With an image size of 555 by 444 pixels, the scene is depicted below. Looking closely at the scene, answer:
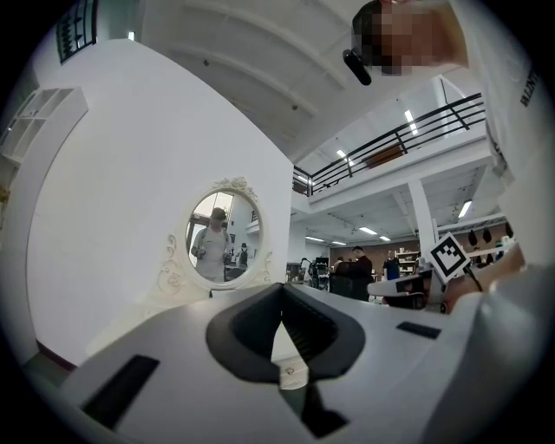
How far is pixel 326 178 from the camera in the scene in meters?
3.53

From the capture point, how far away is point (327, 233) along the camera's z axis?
5.25 metres

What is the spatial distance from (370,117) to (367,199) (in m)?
2.92

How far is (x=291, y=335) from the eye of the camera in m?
0.09

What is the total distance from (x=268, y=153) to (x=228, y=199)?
572 mm

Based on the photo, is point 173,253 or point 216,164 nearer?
point 173,253

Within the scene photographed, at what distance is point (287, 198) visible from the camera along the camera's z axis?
1108 millimetres

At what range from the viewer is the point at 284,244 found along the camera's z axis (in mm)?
993

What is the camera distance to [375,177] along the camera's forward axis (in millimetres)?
2088

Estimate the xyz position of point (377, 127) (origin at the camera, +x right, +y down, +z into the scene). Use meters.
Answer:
(3.130, -3.003, 3.069)

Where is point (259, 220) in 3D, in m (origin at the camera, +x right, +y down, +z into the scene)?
(-0.137, -0.005, 0.885)

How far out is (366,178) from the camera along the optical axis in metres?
2.25

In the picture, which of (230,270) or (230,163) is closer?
(230,270)

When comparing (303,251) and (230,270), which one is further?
(303,251)

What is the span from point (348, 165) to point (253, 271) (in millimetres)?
3283

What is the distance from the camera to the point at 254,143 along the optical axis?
3.276 ft

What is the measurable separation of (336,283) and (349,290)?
183mm

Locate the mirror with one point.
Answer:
(220,234)
